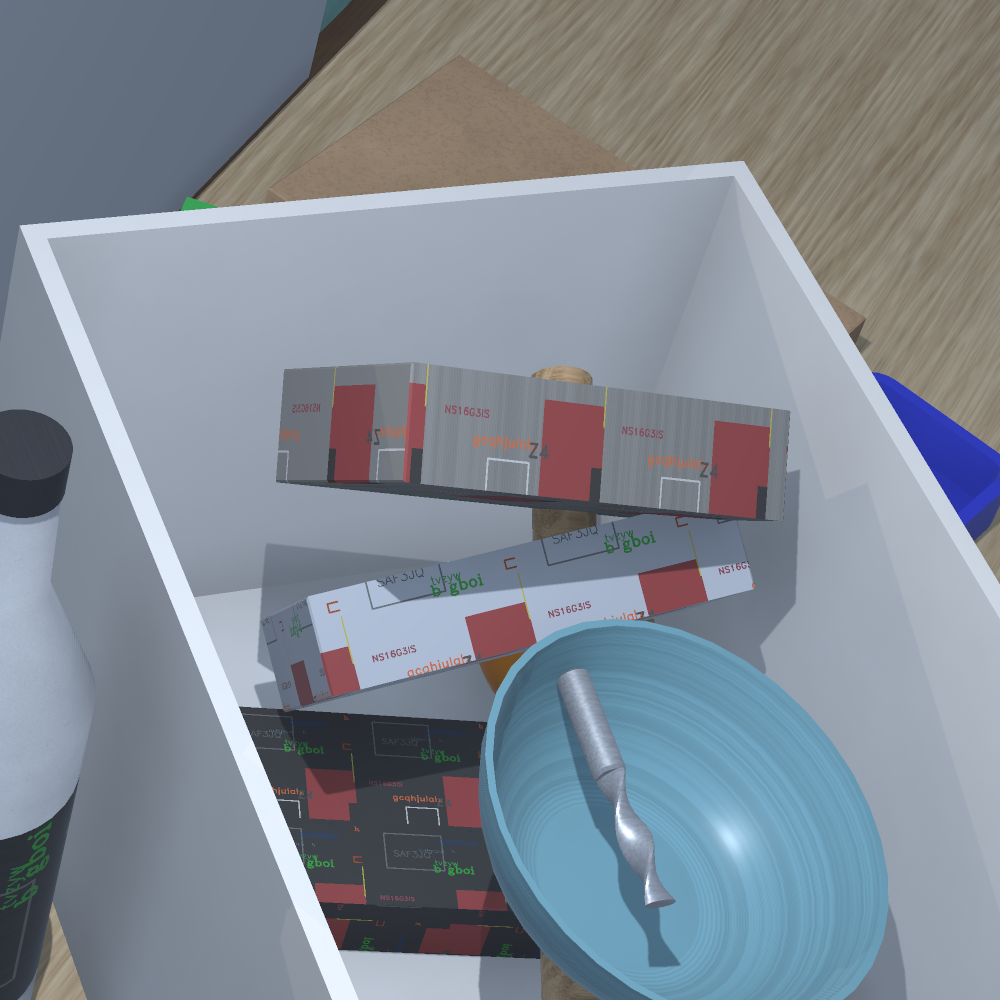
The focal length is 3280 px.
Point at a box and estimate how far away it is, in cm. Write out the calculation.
Pixel: (499, 603)
Opposite edges: (271, 661), (742, 540)
Apparent size = sqrt((742 - 271)^2 + (661 - 540)^2) = 486 px
True size ≈ 18.9 cm
Depth = focal length * true size / apparent size = 3280 * 18.9 / 486 = 127.6 cm
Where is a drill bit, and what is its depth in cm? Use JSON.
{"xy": [611, 780], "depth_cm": 116.8}
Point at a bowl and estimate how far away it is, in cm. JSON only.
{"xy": [712, 814], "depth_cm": 122.6}
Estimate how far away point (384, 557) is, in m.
1.406
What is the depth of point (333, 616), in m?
1.208
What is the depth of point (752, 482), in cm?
121.8
